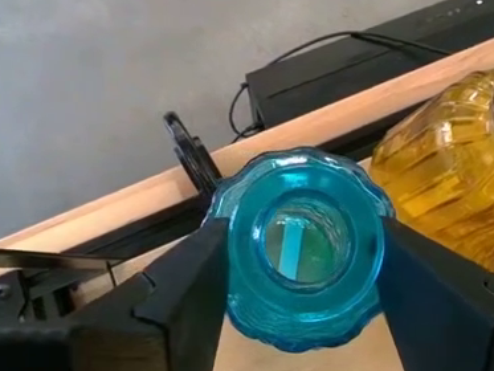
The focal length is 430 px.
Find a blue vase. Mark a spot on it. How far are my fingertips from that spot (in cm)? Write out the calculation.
Where the fingertips would meet: pixel (308, 239), depth ≈ 11.0 cm
Blue vase: pixel (302, 204), depth ≈ 10.3 cm
Forward = object depth - fingertip depth = 10.3 - 11.0 = -0.7 cm
Right of the fingertips ≈ -0.2 cm
Down from the fingertips ≈ -0.9 cm
Total distance = sqrt(forward^2 + right^2 + down^2) = sqrt((-0.7)^2 + (-0.2)^2 + (-0.9)^2) = 1.2 cm
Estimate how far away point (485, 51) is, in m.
0.281
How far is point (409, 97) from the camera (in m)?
0.270
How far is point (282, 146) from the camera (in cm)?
26.4
